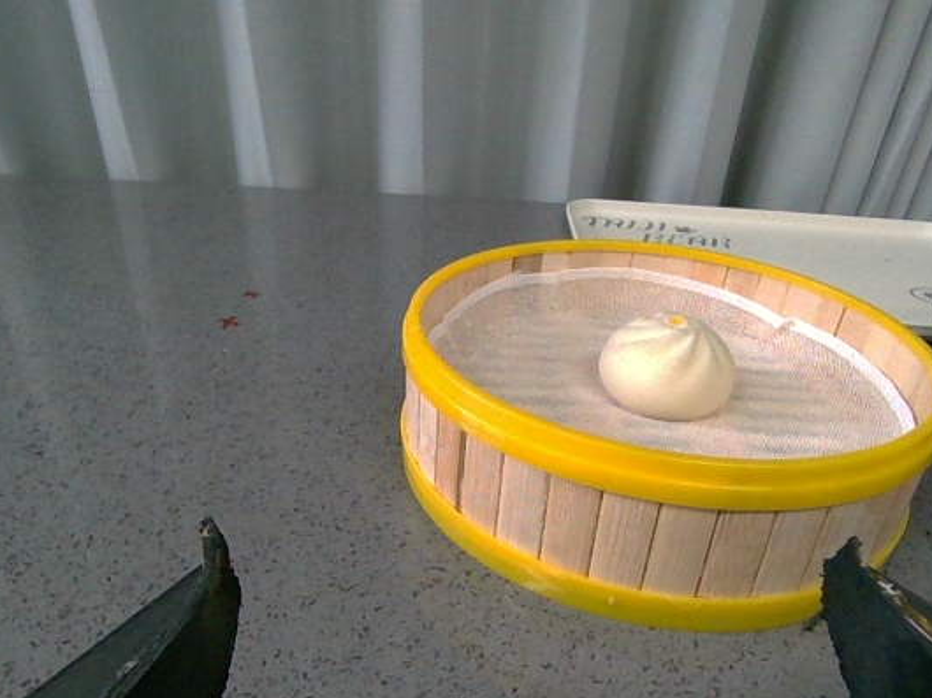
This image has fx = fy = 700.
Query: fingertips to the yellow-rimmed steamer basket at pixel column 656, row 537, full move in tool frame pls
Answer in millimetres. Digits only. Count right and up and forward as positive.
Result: [+51, -67, +93]
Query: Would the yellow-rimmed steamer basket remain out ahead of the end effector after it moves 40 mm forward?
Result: Yes
